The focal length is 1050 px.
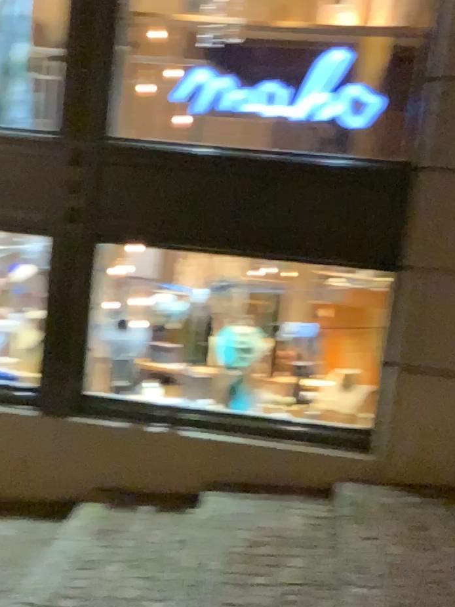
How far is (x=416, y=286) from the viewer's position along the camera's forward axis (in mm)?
5122

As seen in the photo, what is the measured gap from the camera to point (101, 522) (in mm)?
4856

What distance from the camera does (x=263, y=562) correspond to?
13.9 feet

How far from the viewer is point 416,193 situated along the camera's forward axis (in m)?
5.14
